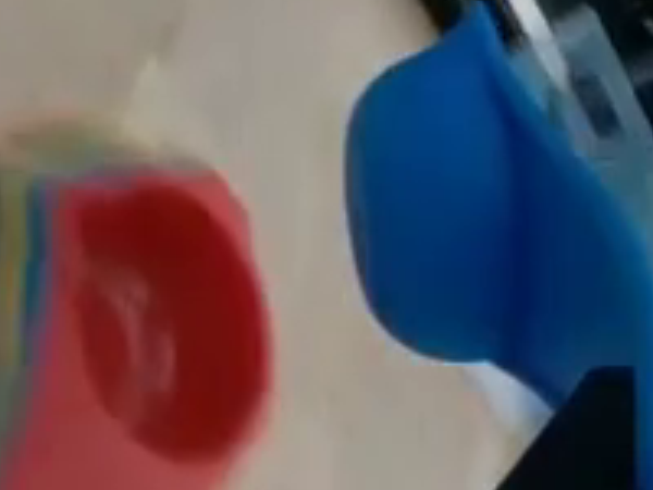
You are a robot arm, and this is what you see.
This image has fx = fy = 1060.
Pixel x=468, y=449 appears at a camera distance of 45 cm.
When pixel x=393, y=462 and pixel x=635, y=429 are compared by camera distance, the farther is pixel x=393, y=462.
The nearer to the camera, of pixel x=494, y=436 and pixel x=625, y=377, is pixel x=625, y=377.
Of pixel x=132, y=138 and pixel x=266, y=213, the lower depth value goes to pixel x=132, y=138.
